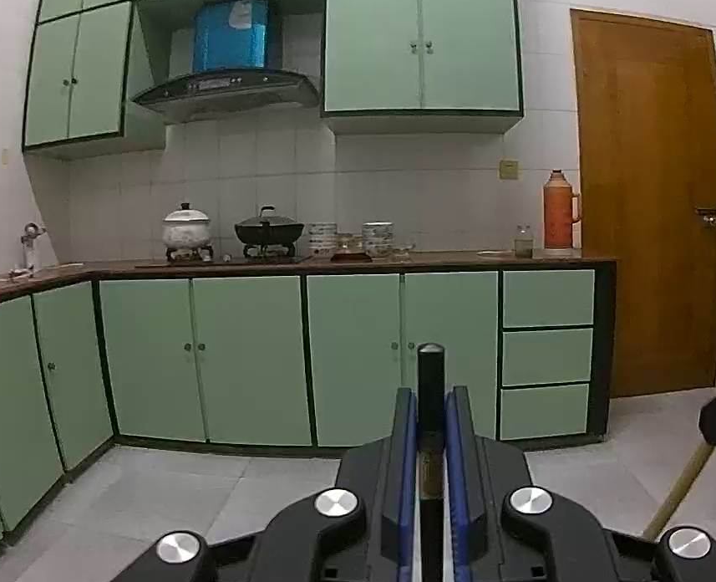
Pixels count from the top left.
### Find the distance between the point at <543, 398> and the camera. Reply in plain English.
From where the picture was taken, the point at <543, 398> is about 1.90 metres away.

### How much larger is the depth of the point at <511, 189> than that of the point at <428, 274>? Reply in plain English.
The offset in depth of the point at <511, 189> relative to the point at <428, 274> is 0.45 metres.

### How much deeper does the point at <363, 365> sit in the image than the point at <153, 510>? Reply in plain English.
The point at <363, 365> sits deeper in the scene than the point at <153, 510>, by 0.36 metres.

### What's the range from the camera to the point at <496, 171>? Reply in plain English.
Relative to the camera, the point at <496, 171> sits at a depth of 2.32 metres.

